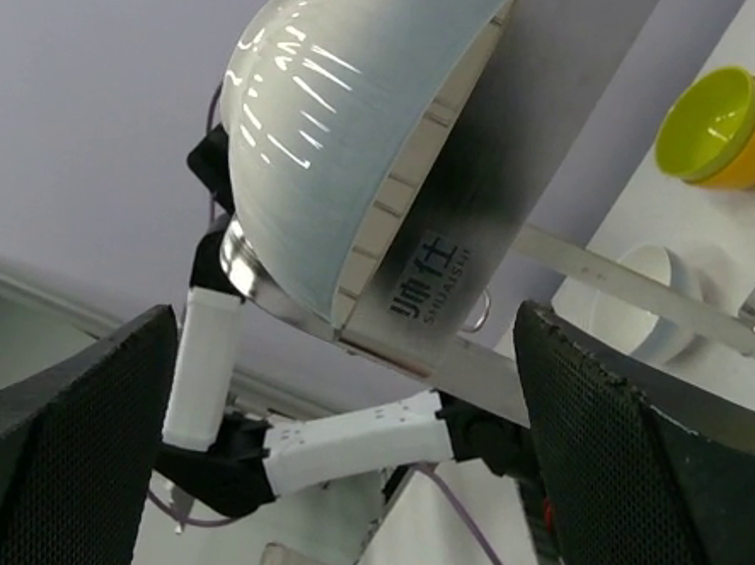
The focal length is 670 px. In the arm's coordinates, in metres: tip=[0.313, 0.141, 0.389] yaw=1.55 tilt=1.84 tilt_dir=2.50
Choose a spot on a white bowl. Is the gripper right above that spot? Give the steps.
White bowl: pixel (357, 68)
Spot straight below the gripper: right of the picture
Gap right in the picture ≈ 0.046 m, ignoring height (the point only appears left of the landing spot because of the viewpoint)
Gap up in the picture ≈ 0.009 m
Picture right, in the arm's axes = (cos(yaw), sin(yaw)) = (cos(1.55), sin(1.55)) = (0.021, 1.000)
Picture up, in the arm's axes = (-sin(yaw), cos(yaw)) = (-1.000, 0.021)
Move = gap right × picture right + gap up × picture up = 0.046 × (0.021, 1.000) + 0.009 × (-1.000, 0.021) = (-0.008, 0.046) m
Target = tip + move = (0.313, 0.141) + (-0.008, 0.046) = (0.305, 0.187) m
Distance to move = √((-0.008)² + 0.046²) = 0.047 m
Lined up (within 0.02 m)? 0.047 ≥ 0.02, so no
